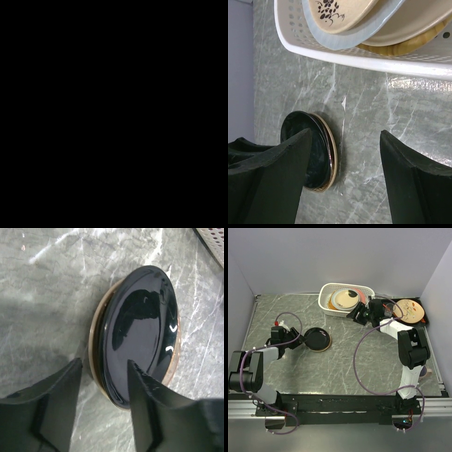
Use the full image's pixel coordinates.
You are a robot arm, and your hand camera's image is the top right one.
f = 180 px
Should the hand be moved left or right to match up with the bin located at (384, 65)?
right
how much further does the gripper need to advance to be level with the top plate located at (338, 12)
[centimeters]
9.5 cm
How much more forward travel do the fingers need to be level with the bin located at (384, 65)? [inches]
1.2 in
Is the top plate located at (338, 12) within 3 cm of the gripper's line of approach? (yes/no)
no
